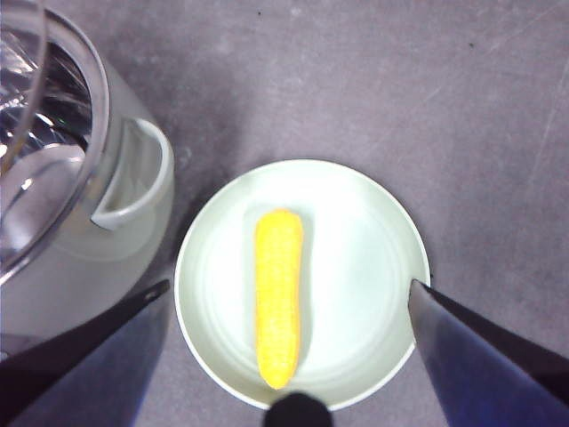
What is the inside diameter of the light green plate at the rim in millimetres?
192
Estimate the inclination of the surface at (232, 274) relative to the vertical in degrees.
87
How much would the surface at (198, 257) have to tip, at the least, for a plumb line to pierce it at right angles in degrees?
46
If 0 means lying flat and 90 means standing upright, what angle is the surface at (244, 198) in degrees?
39
